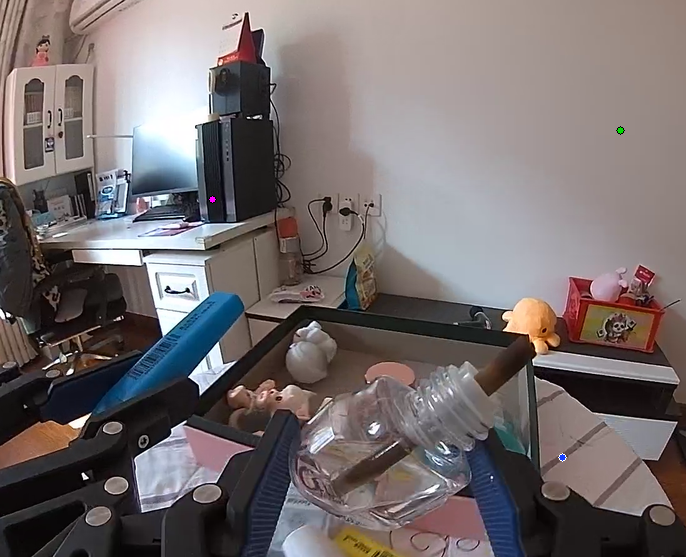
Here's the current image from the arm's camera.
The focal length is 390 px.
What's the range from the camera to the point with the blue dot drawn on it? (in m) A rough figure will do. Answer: 0.27 m
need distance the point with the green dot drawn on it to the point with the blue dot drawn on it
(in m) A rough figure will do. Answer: 1.24 m
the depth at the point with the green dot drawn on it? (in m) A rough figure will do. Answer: 1.00 m
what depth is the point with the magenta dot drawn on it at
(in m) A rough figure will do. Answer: 1.26 m
